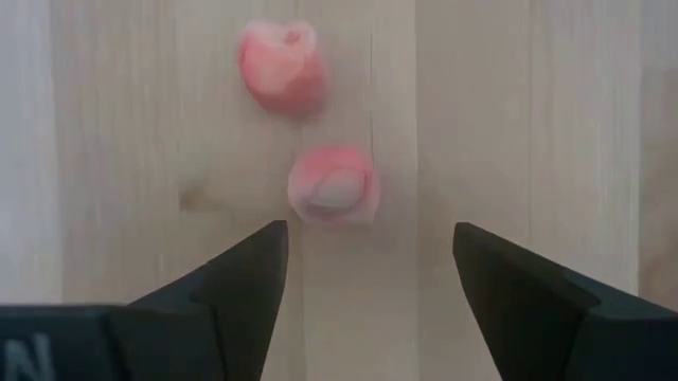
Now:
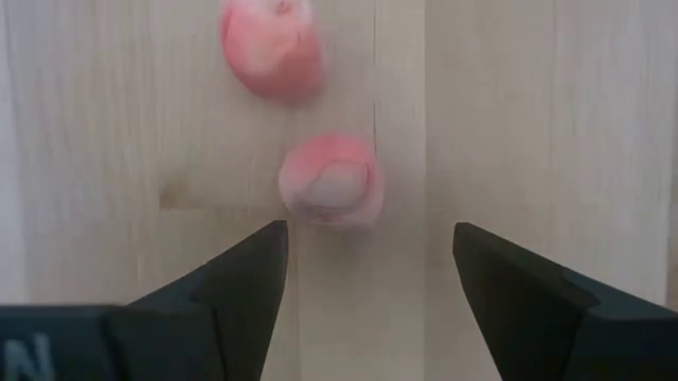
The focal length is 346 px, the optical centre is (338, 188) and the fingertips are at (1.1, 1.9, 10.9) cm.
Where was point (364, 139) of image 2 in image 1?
[362, 147]
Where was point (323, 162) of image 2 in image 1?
[326, 169]
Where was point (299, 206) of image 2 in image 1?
[304, 208]
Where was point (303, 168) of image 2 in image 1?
[308, 175]
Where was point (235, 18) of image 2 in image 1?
[252, 47]
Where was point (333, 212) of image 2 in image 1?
[334, 213]
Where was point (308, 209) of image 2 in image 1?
[313, 210]
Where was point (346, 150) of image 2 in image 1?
[347, 158]
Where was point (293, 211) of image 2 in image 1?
[299, 212]
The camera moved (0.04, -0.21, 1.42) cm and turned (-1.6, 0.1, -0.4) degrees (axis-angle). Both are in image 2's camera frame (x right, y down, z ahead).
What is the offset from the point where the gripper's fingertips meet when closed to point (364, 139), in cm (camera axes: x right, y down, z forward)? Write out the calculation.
Match in image 1: (362, 147)
Lens distortion: small
With the camera's turn undone = (362, 147) rotated by (1.6, -0.1, 0.4) degrees = (362, 137)
Parallax in x = 362 - 364 = -2 px, too small to triangulate
Depth by eye ≈ 12.1 cm
Right of the camera = (x - centre x) · depth / focal length = (364 - 338) · 12.1 / 346 = 0.9 cm
Down from the camera = (y - centre y) · depth / focal length = (139 - 188) · 12.1 / 346 = -1.7 cm
From the fingertips = (right, down, depth) - fingertips = (0.9, -1.7, 12.1) - (1.1, 1.9, 10.9) = (-0.2, -3.6, 1.2) cm
Between the fingers? no
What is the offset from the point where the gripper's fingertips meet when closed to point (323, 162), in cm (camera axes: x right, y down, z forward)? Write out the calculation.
Match in image 1: (326, 169)
Lens distortion: small
With the camera's turn undone = (326, 169) rotated by (1.6, -0.1, 0.4) degrees = (326, 159)
Parallax in x = 326 - 323 = 3 px, too small to triangulate
Depth by eye ≈ 9.4 cm
Right of the camera = (x - centre x) · depth / focal length = (323 - 338) · 9.4 / 346 = -0.4 cm
Down from the camera = (y - centre y) · depth / focal length = (162 - 188) · 9.4 / 346 = -0.7 cm
From the fingertips = (right, down, depth) - fingertips = (-0.4, -0.7, 9.4) - (1.1, 1.9, 10.9) = (-1.5, -2.6, -1.5) cm
Between the fingers? no
